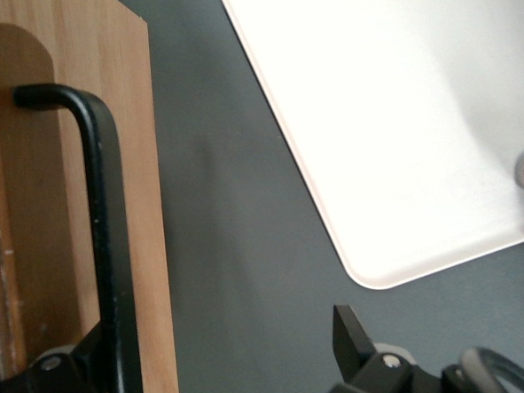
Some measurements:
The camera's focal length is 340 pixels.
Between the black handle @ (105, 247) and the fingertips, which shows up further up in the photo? the black handle @ (105, 247)
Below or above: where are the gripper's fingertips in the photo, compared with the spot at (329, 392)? above
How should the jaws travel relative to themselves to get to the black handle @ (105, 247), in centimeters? 4 cm left, 4 cm up, 4 cm back
